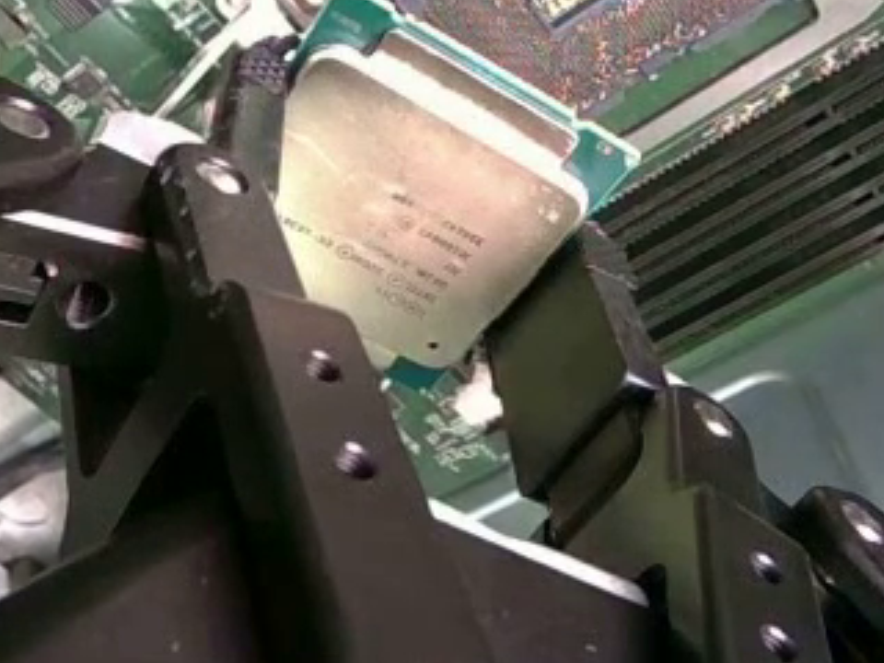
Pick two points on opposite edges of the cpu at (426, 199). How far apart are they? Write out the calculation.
Actual size ≈ 4.1 cm
Edge pixels: (282, 112), (539, 268)
Size in the image = √((539 − 282)² + (268 − 112)²) = 301 px
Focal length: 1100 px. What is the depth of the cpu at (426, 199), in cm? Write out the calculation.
Depth = focal length × actual size / size in the image = 1100 × 4.1 / 301 = 15.0 cm
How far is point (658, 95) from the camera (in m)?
0.188
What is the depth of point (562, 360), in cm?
14.2
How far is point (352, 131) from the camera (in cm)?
14.3
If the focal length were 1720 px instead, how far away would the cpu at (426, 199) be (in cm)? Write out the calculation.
Depth = focal length × actual size / size in the image = 1720 × 4.1 / 301 = 23.4 cm
